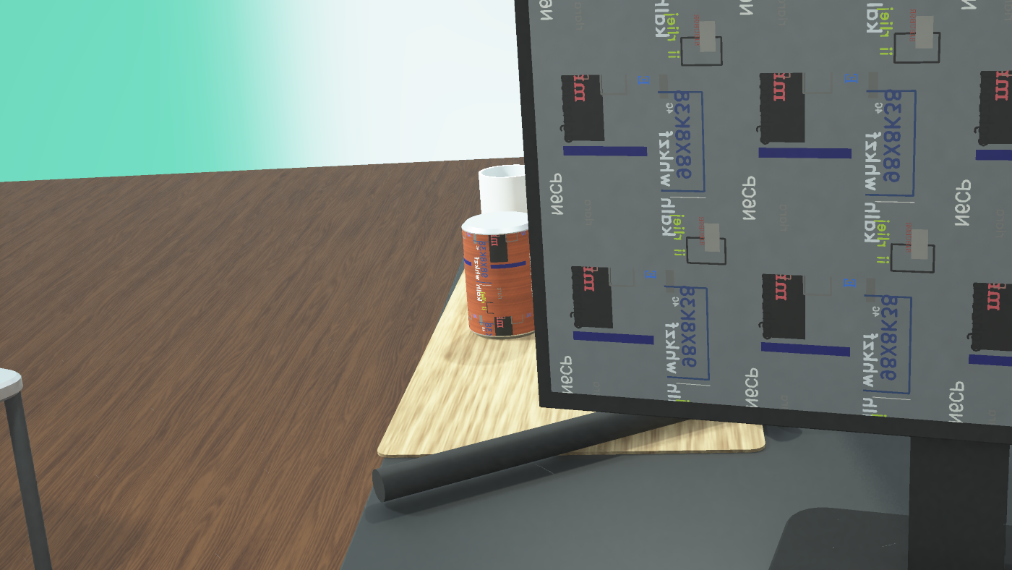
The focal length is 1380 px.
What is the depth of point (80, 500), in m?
2.878
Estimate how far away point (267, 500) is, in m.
2.819
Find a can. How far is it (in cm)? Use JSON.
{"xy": [498, 275], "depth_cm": 130.7}
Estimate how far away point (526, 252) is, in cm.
130.9
